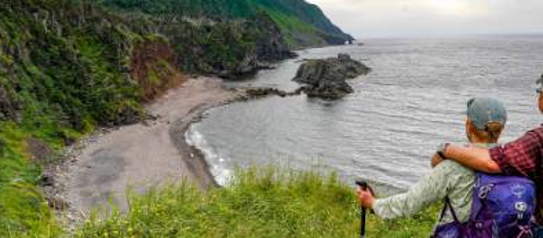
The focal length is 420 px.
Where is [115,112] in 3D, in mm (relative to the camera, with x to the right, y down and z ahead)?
(-17195, -824, 50565)

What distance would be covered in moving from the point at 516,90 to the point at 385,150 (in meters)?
46.2

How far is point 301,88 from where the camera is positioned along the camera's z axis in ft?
261

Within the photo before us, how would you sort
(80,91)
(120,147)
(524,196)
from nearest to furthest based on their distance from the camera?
(524,196) → (120,147) → (80,91)

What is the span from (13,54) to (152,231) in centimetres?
4568

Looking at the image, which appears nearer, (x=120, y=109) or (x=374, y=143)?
(x=374, y=143)

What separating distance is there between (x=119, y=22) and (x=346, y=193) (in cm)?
7485

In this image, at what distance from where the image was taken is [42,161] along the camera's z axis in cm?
3398

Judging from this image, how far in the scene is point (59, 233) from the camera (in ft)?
23.5

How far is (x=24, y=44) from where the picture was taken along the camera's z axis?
4812 centimetres

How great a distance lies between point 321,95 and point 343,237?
6486 cm

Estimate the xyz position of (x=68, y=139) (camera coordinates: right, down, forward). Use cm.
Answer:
(-1779, 179, 4081)

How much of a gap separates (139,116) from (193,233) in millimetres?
47191

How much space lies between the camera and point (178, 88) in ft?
251

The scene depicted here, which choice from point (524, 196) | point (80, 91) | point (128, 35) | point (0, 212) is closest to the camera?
point (524, 196)

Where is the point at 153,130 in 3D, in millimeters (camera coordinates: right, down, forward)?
(-12377, 1146, 47983)

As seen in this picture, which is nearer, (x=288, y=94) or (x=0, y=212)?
(x=0, y=212)

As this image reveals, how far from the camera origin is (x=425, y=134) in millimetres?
44050

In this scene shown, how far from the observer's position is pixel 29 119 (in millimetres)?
39806

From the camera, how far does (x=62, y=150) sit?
1497 inches

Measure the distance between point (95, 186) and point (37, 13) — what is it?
1425 inches

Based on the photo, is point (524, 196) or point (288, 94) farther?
point (288, 94)

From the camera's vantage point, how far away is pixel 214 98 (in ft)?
231
